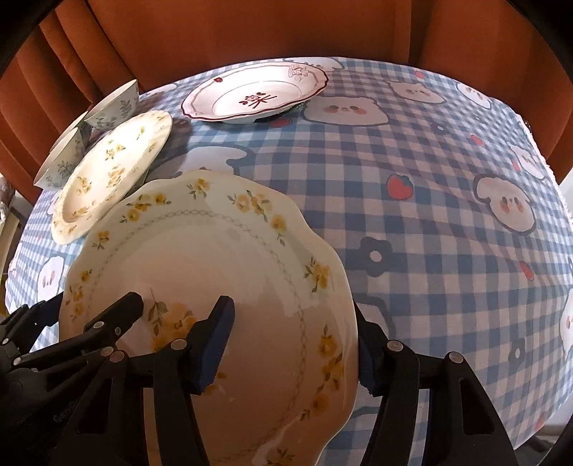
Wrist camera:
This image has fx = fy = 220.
Distance from camera to point (380, 308): does it exceed 70 mm? (Y/N)
Answer:
Y
I'd like to know the distance between the table at pixel (429, 178) and the checked tablecloth at pixel (429, 215).
Answer:
44 mm
Now determine: point (274, 239) or the checked tablecloth at pixel (429, 215), which is farther from the camera?
Answer:
the checked tablecloth at pixel (429, 215)
For my depth test, please say which of the scalloped plate at pixel (215, 287) and the table at pixel (429, 178) is the farther object.
Answer:
the table
how far away is point (429, 217) from the camera in this shot
Answer:
142 mm
What's the 3D distance point (429, 217) to the scalloped plate at pixel (215, 287)?
Answer:
161 mm
Which is at a greater distance from the camera, point (212, 217) or point (203, 142)?
Answer:
point (203, 142)
